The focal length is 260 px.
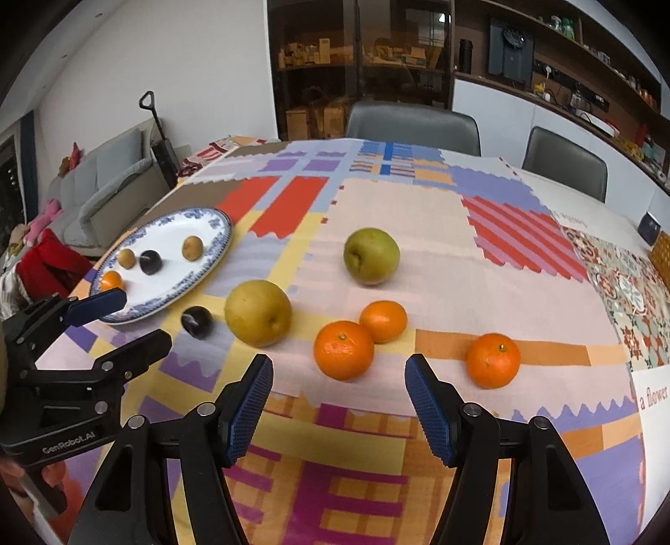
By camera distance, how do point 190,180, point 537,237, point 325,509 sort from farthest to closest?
point 190,180 > point 537,237 > point 325,509

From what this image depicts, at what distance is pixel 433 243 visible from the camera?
0.274 metres

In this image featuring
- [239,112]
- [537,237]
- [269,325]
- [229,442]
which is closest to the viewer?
[229,442]

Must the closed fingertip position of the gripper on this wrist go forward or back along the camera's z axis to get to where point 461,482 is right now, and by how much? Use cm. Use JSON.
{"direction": "back", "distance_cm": 8.4}

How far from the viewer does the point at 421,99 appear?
1017 millimetres

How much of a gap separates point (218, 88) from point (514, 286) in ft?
6.256

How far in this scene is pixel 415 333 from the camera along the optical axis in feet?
0.644

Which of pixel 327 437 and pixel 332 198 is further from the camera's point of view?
pixel 332 198

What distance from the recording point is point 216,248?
26.0 centimetres

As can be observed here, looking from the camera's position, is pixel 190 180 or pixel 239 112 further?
pixel 239 112

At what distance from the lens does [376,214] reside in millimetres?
316

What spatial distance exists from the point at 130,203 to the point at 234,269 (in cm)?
191.4

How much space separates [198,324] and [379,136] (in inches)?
25.02

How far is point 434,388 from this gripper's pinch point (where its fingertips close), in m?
0.054

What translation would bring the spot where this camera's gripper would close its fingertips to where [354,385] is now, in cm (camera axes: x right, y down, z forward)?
(0.9, 2.9, 4.0)

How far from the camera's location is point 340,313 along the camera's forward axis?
211 mm

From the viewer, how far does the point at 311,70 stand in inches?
38.10

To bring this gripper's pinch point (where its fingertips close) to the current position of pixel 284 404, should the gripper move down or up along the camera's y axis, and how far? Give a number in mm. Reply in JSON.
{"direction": "down", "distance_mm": 41}

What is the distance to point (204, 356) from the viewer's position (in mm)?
184

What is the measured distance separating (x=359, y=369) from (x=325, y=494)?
84 millimetres

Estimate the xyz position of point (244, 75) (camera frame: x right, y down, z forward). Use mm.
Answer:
(-592, -1336, 1122)

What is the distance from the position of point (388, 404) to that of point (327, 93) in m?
1.431

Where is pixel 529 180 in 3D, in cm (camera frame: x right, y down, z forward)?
(45.3, -26.0, 45.1)

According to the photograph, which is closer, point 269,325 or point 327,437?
point 327,437

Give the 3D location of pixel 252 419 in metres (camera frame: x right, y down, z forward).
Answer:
(-0.033, 0.050, 0.085)

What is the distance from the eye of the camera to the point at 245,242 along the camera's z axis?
28.6 cm

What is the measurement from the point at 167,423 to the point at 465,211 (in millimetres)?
390
